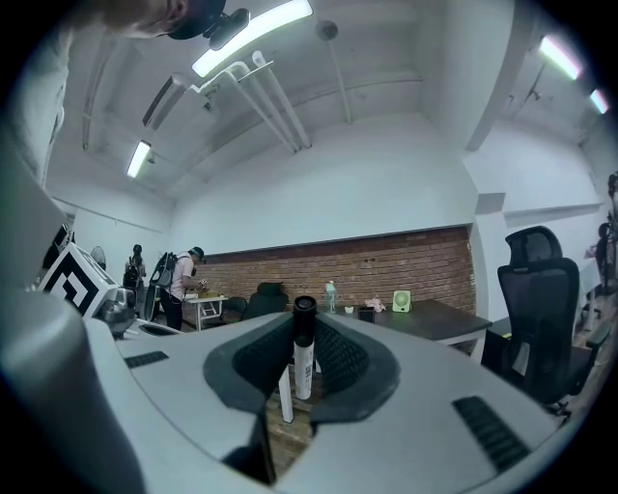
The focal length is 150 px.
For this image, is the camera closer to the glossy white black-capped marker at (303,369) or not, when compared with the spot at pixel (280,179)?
yes

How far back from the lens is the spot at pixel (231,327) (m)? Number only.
0.08

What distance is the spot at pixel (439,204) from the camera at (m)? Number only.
1.10

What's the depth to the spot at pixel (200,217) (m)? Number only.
2.54

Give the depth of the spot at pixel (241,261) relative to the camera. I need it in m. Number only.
2.04

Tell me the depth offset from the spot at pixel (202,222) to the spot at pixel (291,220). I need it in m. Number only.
-0.79

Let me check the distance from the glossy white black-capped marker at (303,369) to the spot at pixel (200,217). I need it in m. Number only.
3.33

